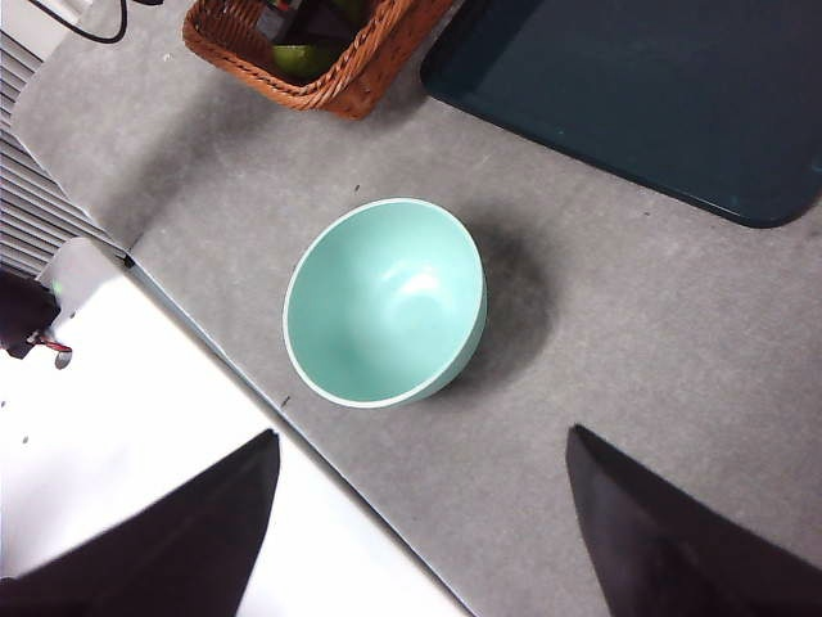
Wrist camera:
(1) Is the bowl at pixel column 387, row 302 to your left, gripper-wise?
(1) Yes
(2) No
Solution: 1
(2) What is the depth gap between the gripper fingertips and the bowl, along the approach direction only?
(1) 9.4 in
(2) 19.0 in
Solution: 1
